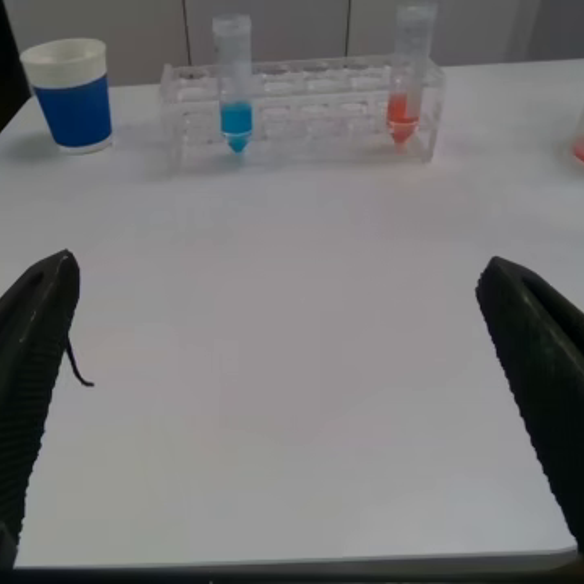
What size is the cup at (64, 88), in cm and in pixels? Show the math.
Actual size ≈ 10.4 cm
Endpoints: (61, 41), (70, 152)
Apparent size = √((70 − 61)² + (152 − 41)²) = 111 px
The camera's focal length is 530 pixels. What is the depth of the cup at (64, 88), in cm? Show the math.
Depth = focal length × actual size / apparent size = 530 × 10.4 / 111 = 49.7 cm
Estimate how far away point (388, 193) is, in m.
0.428
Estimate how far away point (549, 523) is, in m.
0.219
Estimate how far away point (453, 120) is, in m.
0.527
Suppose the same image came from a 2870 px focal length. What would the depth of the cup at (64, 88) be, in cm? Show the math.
Depth = focal length × actual size / apparent size = 2870 × 10.4 / 111 = 268.9 cm
